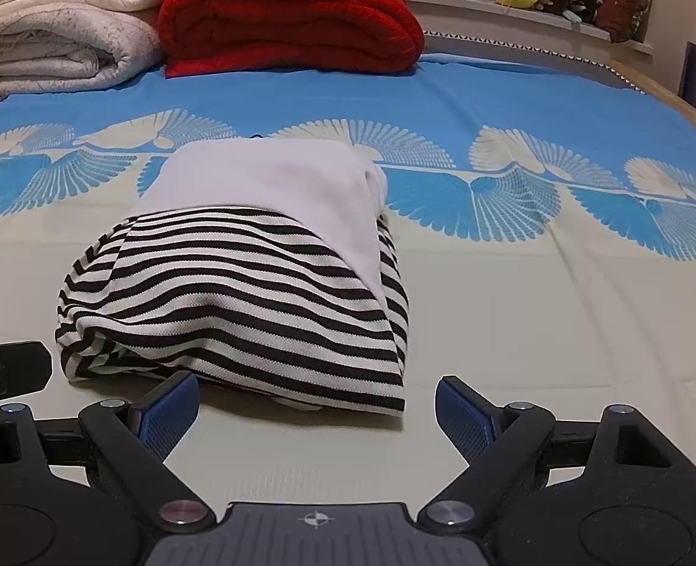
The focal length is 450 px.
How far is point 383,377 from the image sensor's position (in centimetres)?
30.2

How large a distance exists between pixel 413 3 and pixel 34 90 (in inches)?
43.58

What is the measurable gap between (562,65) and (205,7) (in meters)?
1.043

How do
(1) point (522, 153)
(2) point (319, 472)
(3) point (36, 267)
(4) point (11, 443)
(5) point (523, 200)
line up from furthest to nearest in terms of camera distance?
(1) point (522, 153), (5) point (523, 200), (3) point (36, 267), (2) point (319, 472), (4) point (11, 443)

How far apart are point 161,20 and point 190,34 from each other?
0.242 feet

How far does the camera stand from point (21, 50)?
2.548ft

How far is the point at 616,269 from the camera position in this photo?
1.483 ft

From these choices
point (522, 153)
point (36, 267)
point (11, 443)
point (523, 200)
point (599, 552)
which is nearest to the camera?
point (599, 552)

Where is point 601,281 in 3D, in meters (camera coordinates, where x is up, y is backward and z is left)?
(0.001, -0.435, -0.275)

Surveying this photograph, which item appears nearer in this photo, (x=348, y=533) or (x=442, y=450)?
(x=348, y=533)

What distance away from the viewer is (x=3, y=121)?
719 millimetres

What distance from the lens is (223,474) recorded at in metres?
0.268

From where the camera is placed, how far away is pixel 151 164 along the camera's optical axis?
0.571 m

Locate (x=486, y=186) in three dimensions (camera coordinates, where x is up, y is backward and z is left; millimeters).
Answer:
(125, -566, -183)

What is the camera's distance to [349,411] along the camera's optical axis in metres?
0.314

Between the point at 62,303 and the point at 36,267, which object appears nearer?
the point at 62,303

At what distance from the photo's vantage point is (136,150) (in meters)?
0.603

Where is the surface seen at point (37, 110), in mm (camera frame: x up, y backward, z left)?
(372, -753, 661)

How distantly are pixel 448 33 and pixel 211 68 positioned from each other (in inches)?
31.08

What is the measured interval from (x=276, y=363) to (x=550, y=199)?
17.37 inches

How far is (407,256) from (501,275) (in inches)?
3.78

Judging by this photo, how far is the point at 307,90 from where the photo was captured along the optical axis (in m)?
0.815

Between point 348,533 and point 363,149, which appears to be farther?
point 363,149
